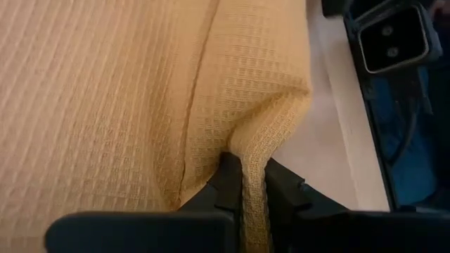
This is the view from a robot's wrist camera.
<question>what sideways move puts the gripper in line with the waffle cloth near (150, 83)?
(a) 5 cm right
(b) 5 cm left</question>
<answer>b</answer>
